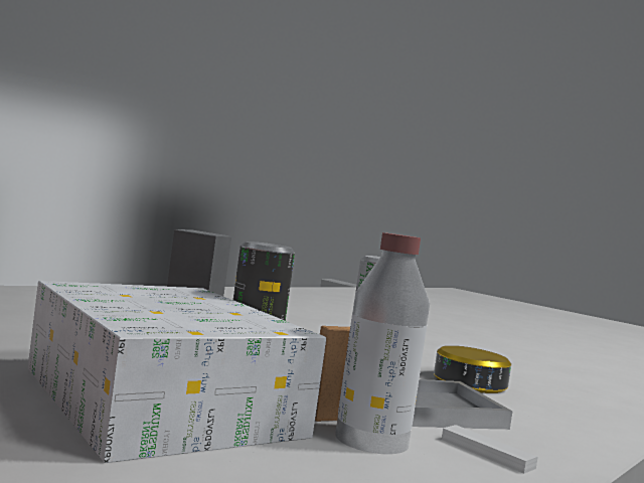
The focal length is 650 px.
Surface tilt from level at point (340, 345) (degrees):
90
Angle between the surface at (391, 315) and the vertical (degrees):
0
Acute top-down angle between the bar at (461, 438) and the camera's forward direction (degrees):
46
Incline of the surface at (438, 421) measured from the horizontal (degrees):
90
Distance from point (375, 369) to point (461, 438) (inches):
4
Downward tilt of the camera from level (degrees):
2
